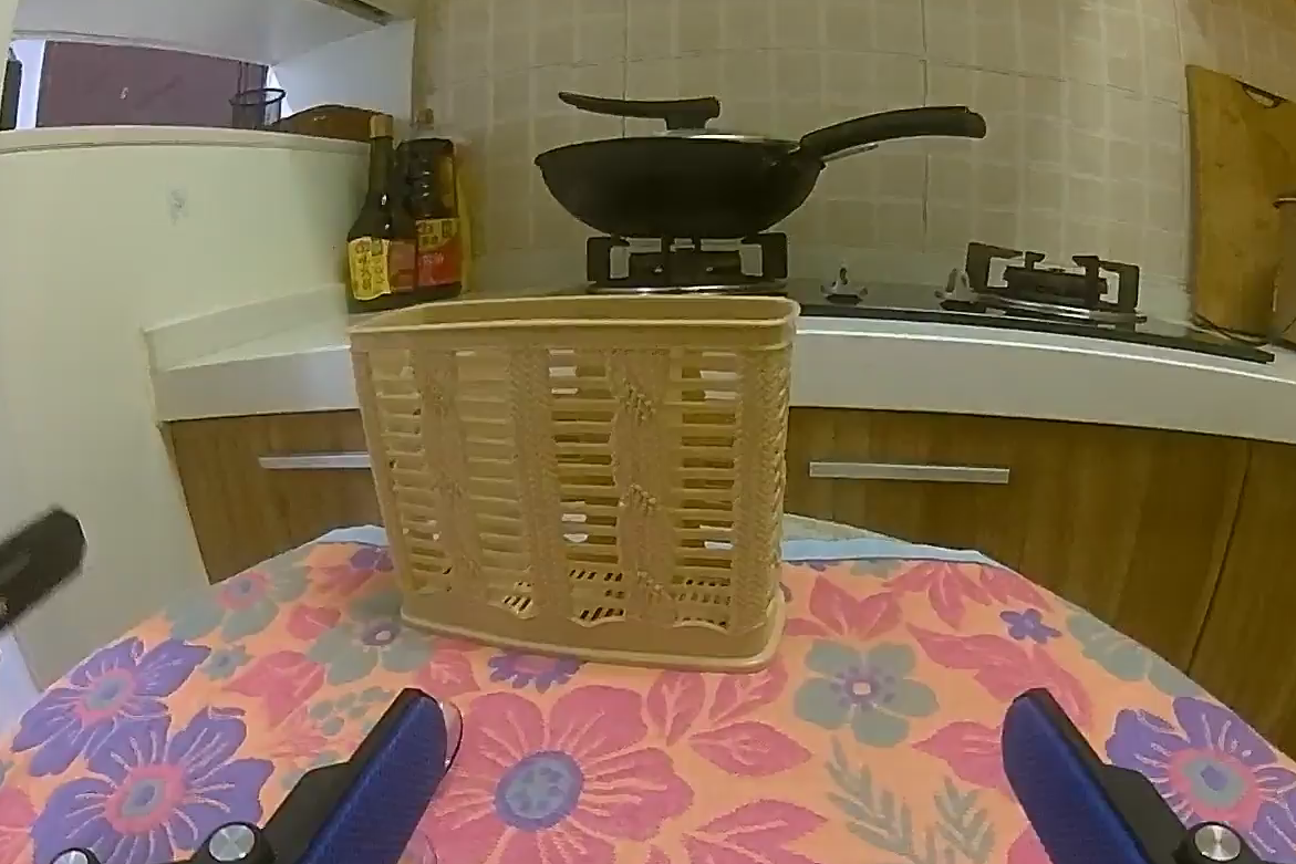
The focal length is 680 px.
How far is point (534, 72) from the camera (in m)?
0.884
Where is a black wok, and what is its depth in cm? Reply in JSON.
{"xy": [694, 180], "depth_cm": 59.1}
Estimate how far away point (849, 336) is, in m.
0.429
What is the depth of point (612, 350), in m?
0.234
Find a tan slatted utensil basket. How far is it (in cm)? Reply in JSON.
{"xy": [578, 466], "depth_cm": 25.6}
